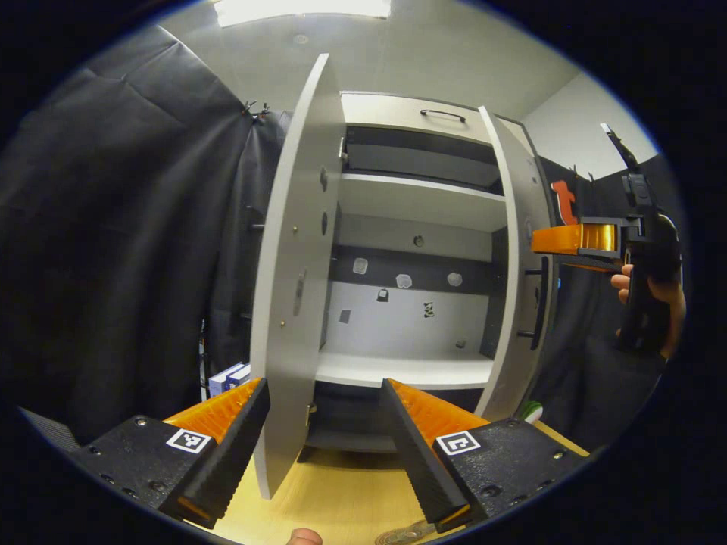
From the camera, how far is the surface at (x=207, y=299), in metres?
0.654 metres
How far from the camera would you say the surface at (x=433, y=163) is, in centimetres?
61.3 centimetres
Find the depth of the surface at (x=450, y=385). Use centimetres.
40.2 centimetres
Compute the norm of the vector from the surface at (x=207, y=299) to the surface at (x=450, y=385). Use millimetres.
735 millimetres
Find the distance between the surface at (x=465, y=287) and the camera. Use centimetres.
67.2 centimetres
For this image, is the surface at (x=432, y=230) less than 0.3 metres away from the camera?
no
